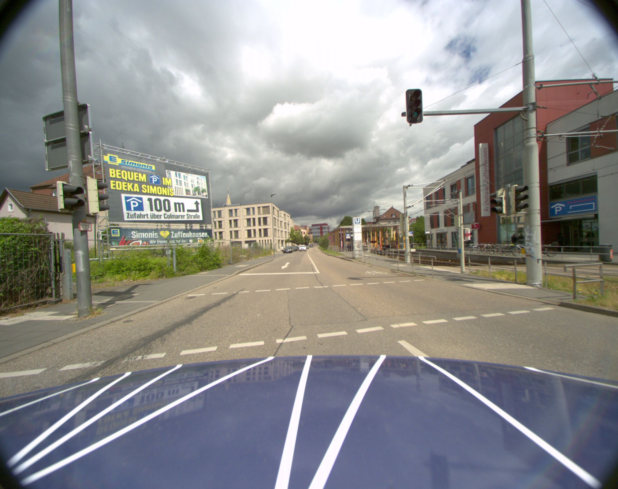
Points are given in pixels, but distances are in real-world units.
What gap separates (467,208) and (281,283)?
34.1 meters

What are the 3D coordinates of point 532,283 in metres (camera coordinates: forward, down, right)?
(7.02, 1.17, 7.20)

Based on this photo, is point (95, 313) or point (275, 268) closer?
point (95, 313)

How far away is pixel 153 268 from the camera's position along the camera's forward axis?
36.5 feet

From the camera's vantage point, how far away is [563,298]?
605cm

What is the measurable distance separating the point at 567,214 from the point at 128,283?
109 ft

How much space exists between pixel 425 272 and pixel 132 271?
15.5 m

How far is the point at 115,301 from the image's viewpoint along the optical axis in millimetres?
6905

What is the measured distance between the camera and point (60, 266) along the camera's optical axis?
6425 millimetres

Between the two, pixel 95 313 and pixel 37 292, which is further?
pixel 37 292

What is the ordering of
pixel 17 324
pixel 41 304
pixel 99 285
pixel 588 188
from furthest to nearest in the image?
1. pixel 588 188
2. pixel 99 285
3. pixel 41 304
4. pixel 17 324

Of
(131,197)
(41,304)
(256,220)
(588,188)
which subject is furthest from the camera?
(256,220)

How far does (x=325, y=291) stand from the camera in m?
7.75

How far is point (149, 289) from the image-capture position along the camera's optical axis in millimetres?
8816

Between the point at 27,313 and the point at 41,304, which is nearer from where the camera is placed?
the point at 27,313

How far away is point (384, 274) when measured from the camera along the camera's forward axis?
11.7 metres

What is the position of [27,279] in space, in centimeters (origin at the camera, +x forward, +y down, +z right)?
(571, 85, -744)

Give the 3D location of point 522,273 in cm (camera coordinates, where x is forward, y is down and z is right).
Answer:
(822, 101, 803)

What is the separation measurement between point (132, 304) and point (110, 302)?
3.10 feet

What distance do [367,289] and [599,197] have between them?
23633 millimetres

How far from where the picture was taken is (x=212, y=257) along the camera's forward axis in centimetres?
1422

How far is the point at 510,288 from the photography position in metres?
7.46

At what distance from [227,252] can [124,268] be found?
8.61m
